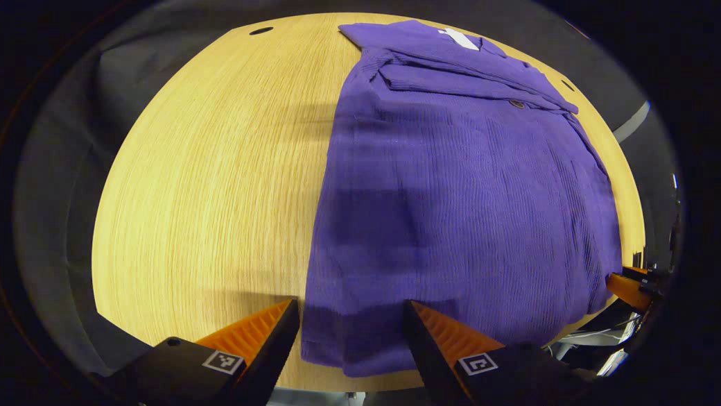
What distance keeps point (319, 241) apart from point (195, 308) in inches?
4.96

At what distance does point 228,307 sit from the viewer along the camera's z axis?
0.417 ft

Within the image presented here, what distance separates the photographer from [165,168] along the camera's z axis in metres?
0.165

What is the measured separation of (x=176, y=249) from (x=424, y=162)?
0.223 m

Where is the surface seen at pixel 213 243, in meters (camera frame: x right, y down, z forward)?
(-0.115, 0.034, 0.144)

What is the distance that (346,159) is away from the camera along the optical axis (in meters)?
0.166

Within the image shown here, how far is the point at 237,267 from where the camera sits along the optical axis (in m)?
0.139

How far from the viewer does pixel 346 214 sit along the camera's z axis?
5.99 inches

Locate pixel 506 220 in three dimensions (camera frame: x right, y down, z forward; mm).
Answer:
(117, 13, 149)

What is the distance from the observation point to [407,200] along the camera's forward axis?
15.3 cm

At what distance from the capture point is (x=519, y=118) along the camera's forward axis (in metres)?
0.193

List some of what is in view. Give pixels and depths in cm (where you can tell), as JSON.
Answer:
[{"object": "purple garment", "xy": [459, 196], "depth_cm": 15.3}, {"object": "white label", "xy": [459, 37]}, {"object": "wooden worktop", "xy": [209, 175], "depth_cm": 16.3}]

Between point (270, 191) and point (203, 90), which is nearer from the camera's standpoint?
point (270, 191)

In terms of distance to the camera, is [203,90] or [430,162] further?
[203,90]

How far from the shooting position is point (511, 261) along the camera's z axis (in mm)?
137

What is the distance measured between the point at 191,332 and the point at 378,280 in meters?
0.168

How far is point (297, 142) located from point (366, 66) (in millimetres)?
133
